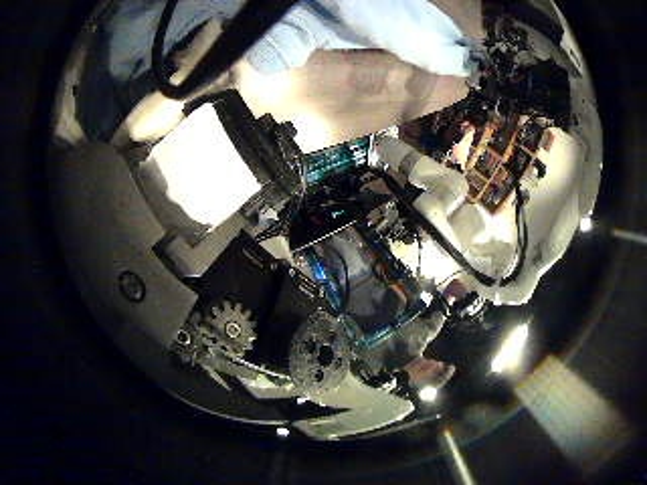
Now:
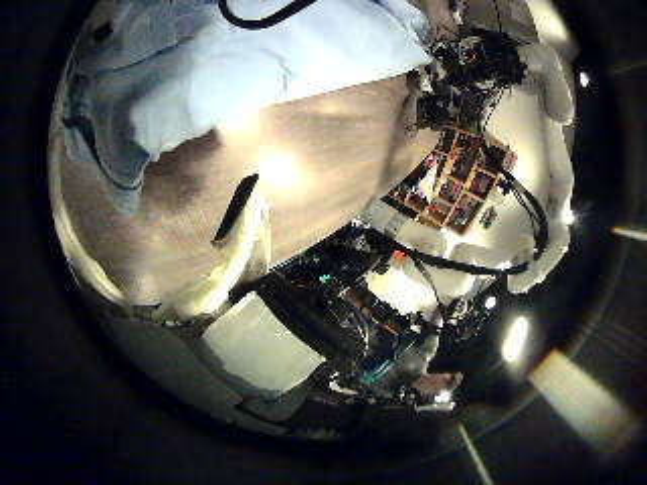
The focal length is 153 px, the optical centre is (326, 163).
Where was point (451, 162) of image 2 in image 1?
[490, 132]
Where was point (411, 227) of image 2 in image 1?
[426, 163]
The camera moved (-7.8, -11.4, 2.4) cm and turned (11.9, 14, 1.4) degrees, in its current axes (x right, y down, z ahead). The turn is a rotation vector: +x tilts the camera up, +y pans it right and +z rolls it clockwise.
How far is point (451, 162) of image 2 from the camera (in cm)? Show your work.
In image 1: (490, 132)
Lens distortion: too large to triangulate
Depth by eye ≈ 176.2 cm
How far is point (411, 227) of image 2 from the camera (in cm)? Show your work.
In image 1: (426, 163)
Lens distortion: too large to triangulate
Depth by eye ≈ 40.6 cm
